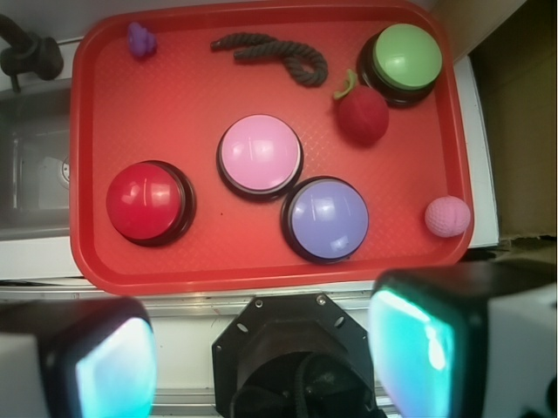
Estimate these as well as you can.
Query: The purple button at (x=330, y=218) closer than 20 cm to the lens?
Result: No.
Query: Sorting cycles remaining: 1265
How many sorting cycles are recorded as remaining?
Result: 1265 sorting cycles
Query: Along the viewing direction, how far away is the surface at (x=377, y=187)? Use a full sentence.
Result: The camera is separated from the surface at (x=377, y=187) by 29.5 cm.
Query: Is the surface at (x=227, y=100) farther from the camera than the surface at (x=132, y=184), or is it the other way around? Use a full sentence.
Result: Comparing the surface at (x=227, y=100) with the surface at (x=132, y=184), the object at greater depth is the surface at (x=227, y=100).
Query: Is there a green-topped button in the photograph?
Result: Yes, there is.
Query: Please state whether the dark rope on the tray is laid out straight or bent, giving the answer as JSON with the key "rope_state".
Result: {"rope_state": "bent"}
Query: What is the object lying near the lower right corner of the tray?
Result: It is a small pink ball with a textured surface.
